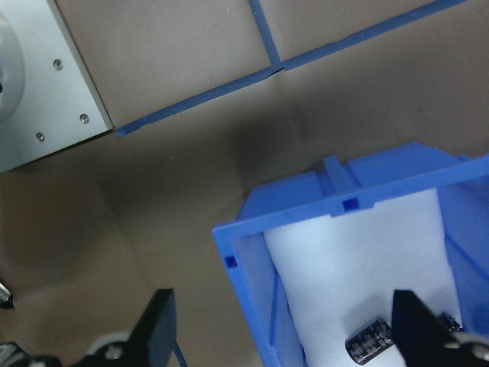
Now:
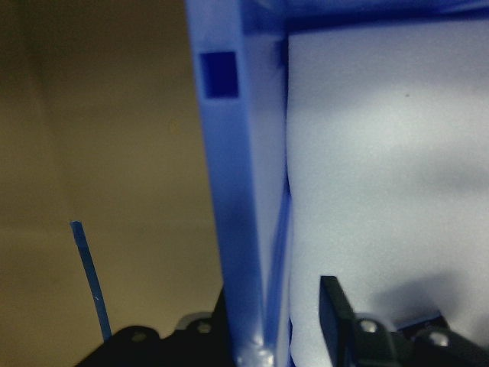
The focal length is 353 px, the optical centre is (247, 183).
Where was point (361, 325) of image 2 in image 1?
on the gripper
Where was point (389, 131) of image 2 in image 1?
[332, 224]
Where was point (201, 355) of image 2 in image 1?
on the gripper
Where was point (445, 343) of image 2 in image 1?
on the gripper
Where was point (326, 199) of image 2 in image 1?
[310, 263]
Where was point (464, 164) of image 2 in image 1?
[376, 233]
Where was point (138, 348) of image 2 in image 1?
on the gripper
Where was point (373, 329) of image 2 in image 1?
on the gripper
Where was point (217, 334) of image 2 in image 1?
on the gripper
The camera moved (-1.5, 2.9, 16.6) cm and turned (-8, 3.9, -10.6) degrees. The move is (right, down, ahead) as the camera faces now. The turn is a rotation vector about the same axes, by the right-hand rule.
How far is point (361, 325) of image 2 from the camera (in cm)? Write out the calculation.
Match in image 1: it moves with the camera, so can't triangulate
Estimated depth ≈ 11.3 cm
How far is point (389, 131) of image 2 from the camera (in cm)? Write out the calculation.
Match in image 1: (332, 224)
Lens distortion: small
With the camera's turn undone = (332, 224) rotated by (8, -3.9, 10.6) degrees = (302, 187)
Shift in x = 302 − 389 = -87 px
Pixels from centre = 302 − 247 = 55 px
Depth = (focal length × move right − pixels from centre × move ahead) / shift = (353 × (-1.5) − 55 × 16.6) / (-87) = (-529.5 − 913) / (-87) = -1442.5 / (-87) = 16.6 cm
